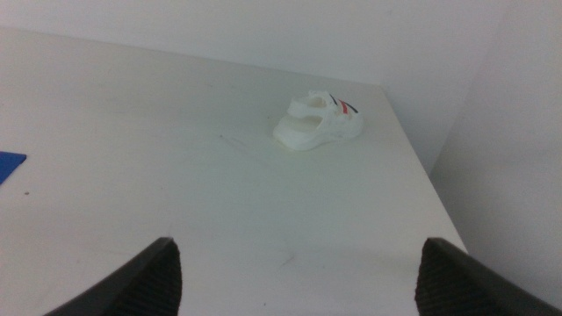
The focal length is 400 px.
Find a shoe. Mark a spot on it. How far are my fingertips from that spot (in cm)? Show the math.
Where the fingertips would meet: at (303, 262), depth ≈ 11.9 cm
Shoe: at (318, 122), depth ≈ 48.0 cm
Forward = object depth - fingertip depth = 48.0 - 11.9 = 36.1 cm
Right of the fingertips ≈ 3.8 cm
Down from the fingertips ≈ -7.4 cm
Distance = √(forward² + right² + down²) = √(36.1² + 3.8² + (-7.4)²) = 37.0 cm
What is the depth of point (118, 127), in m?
0.431
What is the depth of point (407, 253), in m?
0.342
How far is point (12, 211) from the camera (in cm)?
30.9
